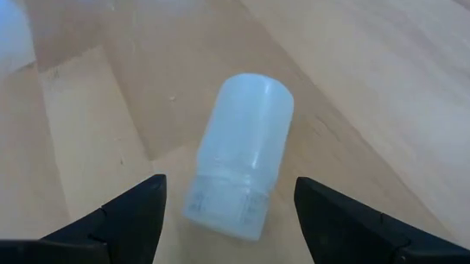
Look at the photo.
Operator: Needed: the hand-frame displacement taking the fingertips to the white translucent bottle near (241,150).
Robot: Right 0.1 in, up 0.6 in, forward 0.1 in.
